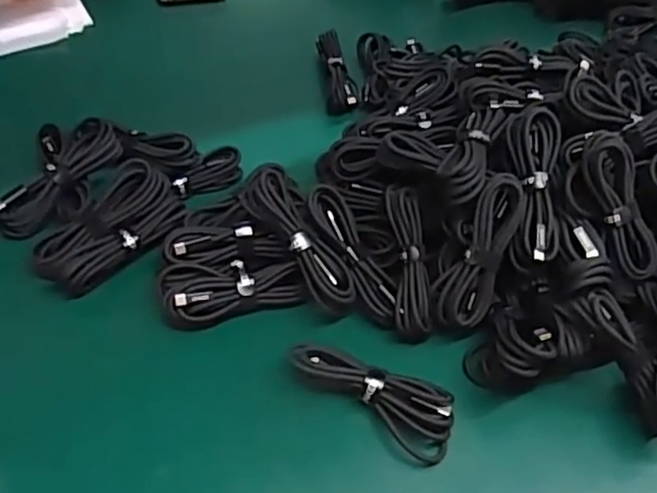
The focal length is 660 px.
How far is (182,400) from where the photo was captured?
42.6cm

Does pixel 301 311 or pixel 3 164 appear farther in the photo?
pixel 3 164

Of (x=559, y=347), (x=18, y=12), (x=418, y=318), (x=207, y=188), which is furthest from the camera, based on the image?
(x=18, y=12)

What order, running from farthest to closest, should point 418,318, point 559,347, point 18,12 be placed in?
point 18,12 > point 418,318 > point 559,347

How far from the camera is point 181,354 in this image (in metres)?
0.45

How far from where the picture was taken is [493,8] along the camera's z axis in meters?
0.78

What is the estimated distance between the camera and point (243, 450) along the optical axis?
0.41m

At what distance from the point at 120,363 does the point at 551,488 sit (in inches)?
11.37

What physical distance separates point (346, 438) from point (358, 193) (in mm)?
190

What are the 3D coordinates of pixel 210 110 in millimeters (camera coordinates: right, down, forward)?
(-131, -151, 728)

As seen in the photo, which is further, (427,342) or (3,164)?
(3,164)

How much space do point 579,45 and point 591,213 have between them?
0.28m

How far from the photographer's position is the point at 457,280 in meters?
0.45

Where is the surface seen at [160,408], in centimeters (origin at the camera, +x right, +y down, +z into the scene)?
(-10.8, 10.4, 42.3)

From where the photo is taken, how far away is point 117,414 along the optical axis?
0.42 metres

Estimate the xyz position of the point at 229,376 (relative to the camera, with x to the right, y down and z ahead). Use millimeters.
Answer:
(-66, 86, 436)

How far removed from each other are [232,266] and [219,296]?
30 mm

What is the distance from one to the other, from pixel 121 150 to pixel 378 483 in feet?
1.05

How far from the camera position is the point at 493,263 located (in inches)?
17.44

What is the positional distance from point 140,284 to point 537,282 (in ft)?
0.92

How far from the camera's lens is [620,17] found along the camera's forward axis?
72.6 centimetres

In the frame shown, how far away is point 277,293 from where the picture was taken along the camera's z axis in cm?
47.2

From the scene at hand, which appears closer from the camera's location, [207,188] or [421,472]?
[421,472]
